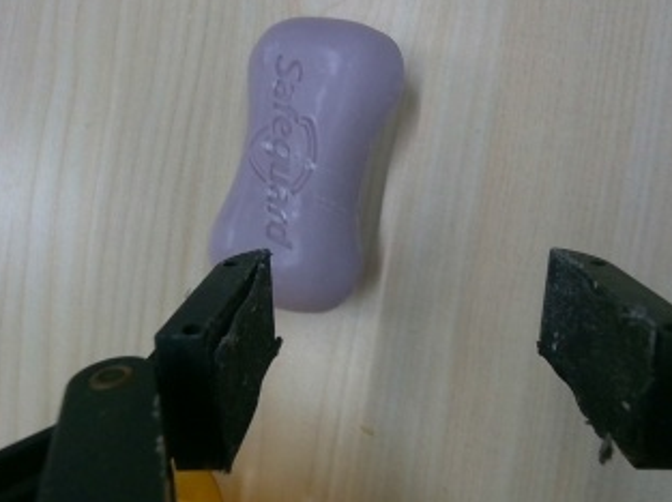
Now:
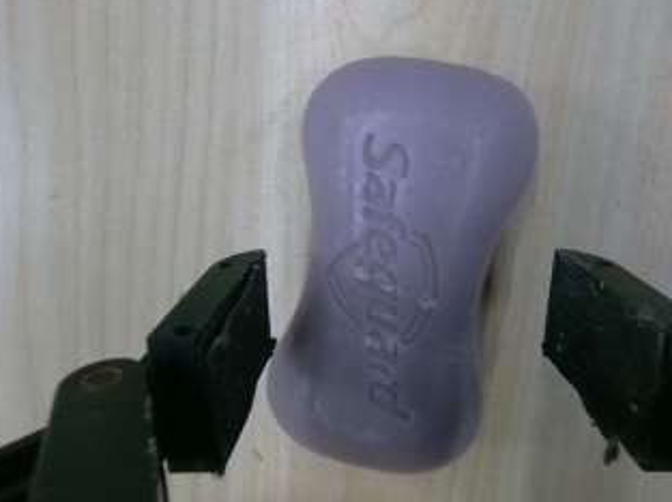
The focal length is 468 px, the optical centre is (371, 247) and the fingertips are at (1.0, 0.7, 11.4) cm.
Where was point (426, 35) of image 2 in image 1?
[346, 14]
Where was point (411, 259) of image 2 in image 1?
[300, 135]
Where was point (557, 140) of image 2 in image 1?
[434, 87]
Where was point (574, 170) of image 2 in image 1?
[446, 107]
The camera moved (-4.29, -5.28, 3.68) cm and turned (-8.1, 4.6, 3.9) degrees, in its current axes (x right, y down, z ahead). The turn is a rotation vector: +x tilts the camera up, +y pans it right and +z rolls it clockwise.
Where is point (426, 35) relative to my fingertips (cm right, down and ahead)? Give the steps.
In image 1: (346, 14)
Lens distortion: small
With the camera's turn undone = (346, 14) rotated by (8.1, -4.6, -3.9) degrees = (284, -74)
Shift in x = 284 - 426 = -142 px
Pixels from centre = 284 - 371 = -87 px
Depth = (focal length × move right - pixels from centre × move ahead) / shift = (468 × (-4.29) - (-87) × 3.68) / (-142) = (-2007.72 - (-320.16)) / (-142) = -1687.56 / (-142) = 11.9 cm
Right of the camera = (x - centre x) × depth / focal length = (426 - 371) × 11.9 / 468 = 1.4 cm
Down from the camera = (y - centre y) × depth / focal length = (35 - 247) × 11.9 / 468 = -5.4 cm
From the fingertips = (right, down, depth) - fingertips = (1.4, -5.4, 11.9) - (1.0, 0.7, 11.4) = (0.4, -6.1, 0.5) cm
Between the fingers? no
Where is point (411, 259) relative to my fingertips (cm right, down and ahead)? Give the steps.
In image 1: (300, 135)
Lens distortion: small
With the camera's turn undone = (300, 135) rotated by (8.1, -4.6, -3.9) degrees = (246, 66)
Shift in y = 66 - 259 = -193 px
Pixels from centre = 66 - 247 = -181 px
Depth = (focal length × move down - pixels from centre × move ahead) / shift = (468 × (-5.28) - (-181) × 3.68) / (-193) = (-2471.04 - (-666.08)) / (-193) = -1804.96 / (-193) = 9.4 cm
Right of the camera = (x - centre x) × depth / focal length = (411 - 371) × 9.4 / 468 = 0.8 cm
Down from the camera = (y - centre y) × depth / focal length = (259 - 247) × 9.4 / 468 = 0.2 cm
From the fingertips = (right, down, depth) - fingertips = (0.8, 0.2, 9.4) - (1.0, 0.7, 11.4) = (-0.2, -0.5, -2.0) cm
Between the fingers? maybe
